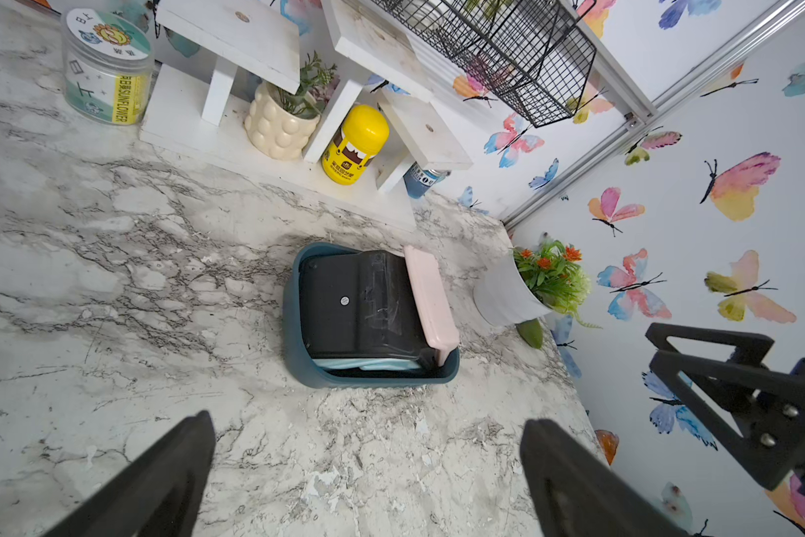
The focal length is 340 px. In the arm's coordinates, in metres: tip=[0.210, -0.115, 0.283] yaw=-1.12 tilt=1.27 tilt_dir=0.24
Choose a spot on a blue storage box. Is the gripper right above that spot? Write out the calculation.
Blue storage box: at (310, 374)
Going straight down, the gripper lands at: (171, 519)
Gap right in the image ~ 0.084 m
Gap up in the image ~ 0.111 m
Image right, in the arm's axes = (cos(yaw), sin(yaw)) = (cos(-1.12), sin(-1.12)) = (0.436, -0.900)
Image up, in the arm's axes = (-sin(yaw), cos(yaw)) = (0.900, 0.436)
Move = gap right * image right + gap up * image up = 0.084 * (0.436, -0.900) + 0.111 * (0.900, 0.436) = (0.137, -0.027) m
New position = tip + move = (0.210, -0.115) + (0.137, -0.027) = (0.347, -0.142) m
Length of the move = sqrt(0.137**2 + (-0.027)**2) = 0.140 m
Lined up (within 0.02 m)? 0.140 >= 0.02, so no
